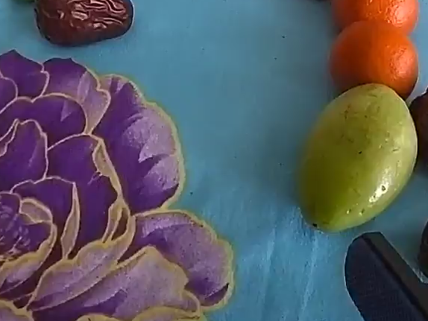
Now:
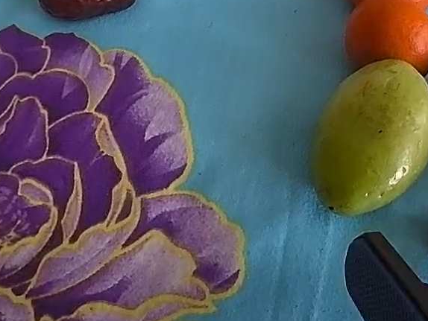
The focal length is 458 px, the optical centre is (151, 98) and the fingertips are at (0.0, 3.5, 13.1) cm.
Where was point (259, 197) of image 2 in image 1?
[247, 215]
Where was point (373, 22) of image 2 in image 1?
[357, 47]
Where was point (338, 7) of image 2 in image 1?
[325, 31]
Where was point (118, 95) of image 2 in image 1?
[113, 119]
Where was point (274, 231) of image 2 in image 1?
[262, 247]
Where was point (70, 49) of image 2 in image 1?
[68, 74]
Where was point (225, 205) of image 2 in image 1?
[215, 223]
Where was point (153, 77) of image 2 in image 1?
[147, 102]
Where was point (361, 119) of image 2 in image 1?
[343, 141]
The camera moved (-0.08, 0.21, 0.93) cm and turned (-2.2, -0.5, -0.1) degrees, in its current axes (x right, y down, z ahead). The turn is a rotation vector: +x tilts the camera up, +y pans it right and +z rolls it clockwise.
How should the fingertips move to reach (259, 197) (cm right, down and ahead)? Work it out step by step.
In image 1: (247, 215)
Lens distortion: small
With the camera's turn undone = (247, 215) rotated by (2.2, 0.5, 0.1) degrees = (250, 197)
Parallax in x = 250 - 259 = -9 px, too small to triangulate
Depth ≈ 14.3 cm
Right of the camera ≈ 3.5 cm
Down from the camera ≈ 3.2 cm
From the fingertips = (right, down, depth) - fingertips = (3.5, 3.2, 14.3) - (0.0, 3.5, 13.1) = (3.5, -0.3, 1.2) cm
If I closed now, would that point be between the fingertips? maybe
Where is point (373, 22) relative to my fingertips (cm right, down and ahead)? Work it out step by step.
In image 1: (357, 47)
Lens distortion: too large to triangulate
Depth ≈ 14.4 cm
Right of the camera ≈ 7.7 cm
Down from the camera ≈ -2.6 cm
From the fingertips = (right, down, depth) - fingertips = (7.7, -2.6, 14.4) - (0.0, 3.5, 13.1) = (7.7, -6.1, 1.3) cm
If I closed now, would that point be between the fingertips? no
